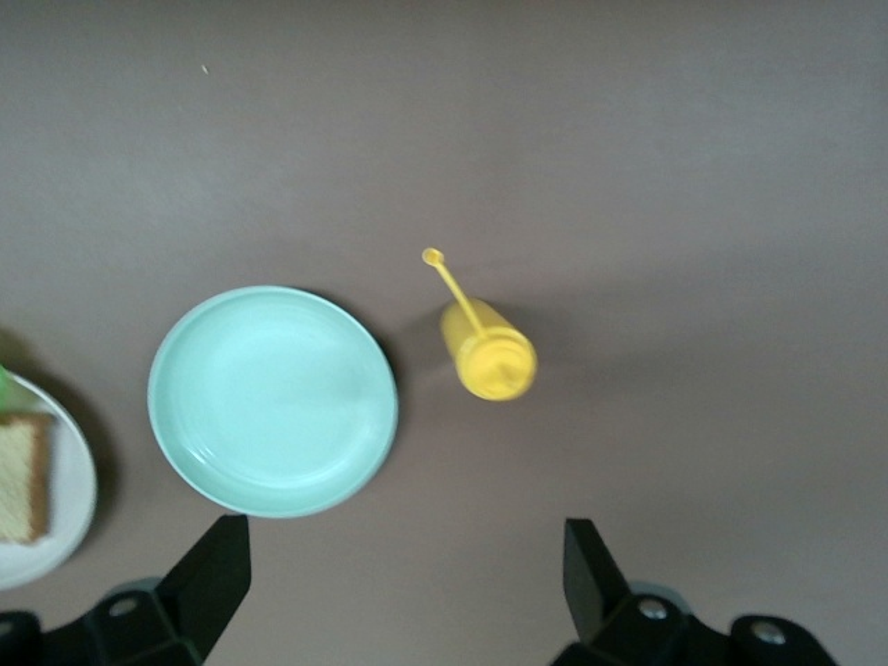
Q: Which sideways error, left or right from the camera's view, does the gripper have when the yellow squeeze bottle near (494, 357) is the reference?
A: left
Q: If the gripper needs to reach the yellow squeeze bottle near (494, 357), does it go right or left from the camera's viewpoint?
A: right
